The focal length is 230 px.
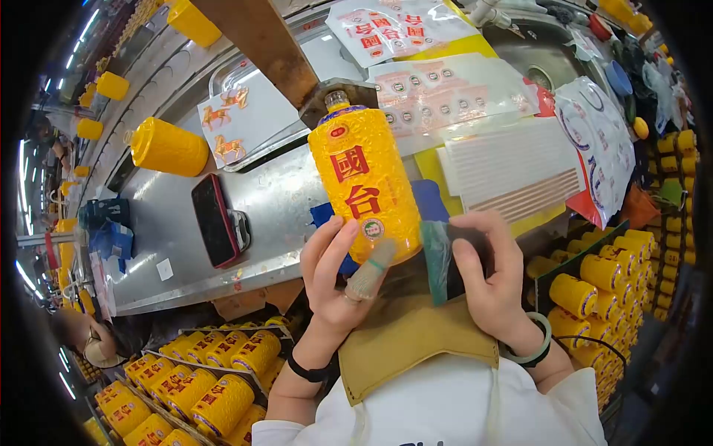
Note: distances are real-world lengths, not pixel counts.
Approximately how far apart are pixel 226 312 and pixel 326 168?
2.338ft

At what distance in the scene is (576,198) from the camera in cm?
28.3

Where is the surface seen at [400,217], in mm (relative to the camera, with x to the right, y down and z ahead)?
(34, 2, 213)

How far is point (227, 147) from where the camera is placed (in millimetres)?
349

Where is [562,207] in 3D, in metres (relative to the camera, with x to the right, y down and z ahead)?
(0.345, -0.014, 0.286)

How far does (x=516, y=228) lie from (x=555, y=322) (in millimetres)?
378

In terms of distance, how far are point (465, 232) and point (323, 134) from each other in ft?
0.532

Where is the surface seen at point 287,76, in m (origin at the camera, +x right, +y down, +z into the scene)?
(-0.073, -0.134, 0.181)

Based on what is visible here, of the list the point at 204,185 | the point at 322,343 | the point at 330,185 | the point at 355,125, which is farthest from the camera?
the point at 204,185

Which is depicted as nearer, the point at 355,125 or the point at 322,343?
the point at 355,125

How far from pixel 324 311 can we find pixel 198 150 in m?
0.375

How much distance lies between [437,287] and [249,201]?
1.065 feet

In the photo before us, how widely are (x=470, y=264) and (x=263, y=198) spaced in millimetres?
322

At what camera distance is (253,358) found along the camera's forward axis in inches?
16.69

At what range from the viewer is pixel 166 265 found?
397 mm

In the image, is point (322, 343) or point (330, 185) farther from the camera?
point (322, 343)

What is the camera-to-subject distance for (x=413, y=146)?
0.307 m

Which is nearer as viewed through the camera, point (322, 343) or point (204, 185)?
point (322, 343)

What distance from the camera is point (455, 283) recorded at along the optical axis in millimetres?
216

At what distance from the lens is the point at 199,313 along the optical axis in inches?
33.63

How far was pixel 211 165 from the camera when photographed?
1.227 feet

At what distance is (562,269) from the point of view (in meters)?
0.445

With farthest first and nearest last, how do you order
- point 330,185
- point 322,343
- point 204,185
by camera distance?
1. point 204,185
2. point 322,343
3. point 330,185
